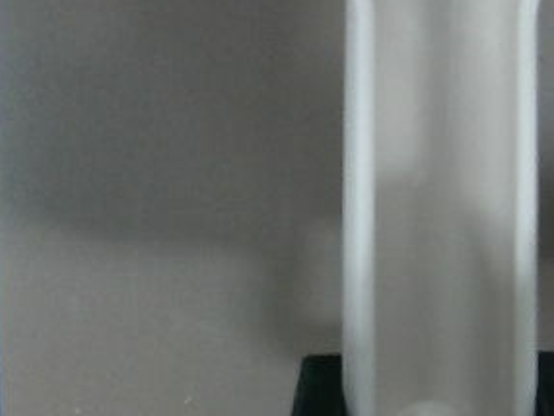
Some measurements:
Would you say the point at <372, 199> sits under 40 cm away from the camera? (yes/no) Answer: Yes.
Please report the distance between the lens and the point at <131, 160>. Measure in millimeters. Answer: Around 219 mm.
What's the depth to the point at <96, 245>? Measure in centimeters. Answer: Around 22.4 cm.
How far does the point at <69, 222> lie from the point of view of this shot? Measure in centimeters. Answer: Around 22.3 cm.
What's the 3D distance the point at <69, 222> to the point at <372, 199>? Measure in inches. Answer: Around 4.0 in.
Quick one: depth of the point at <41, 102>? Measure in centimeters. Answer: Around 21.7 cm.
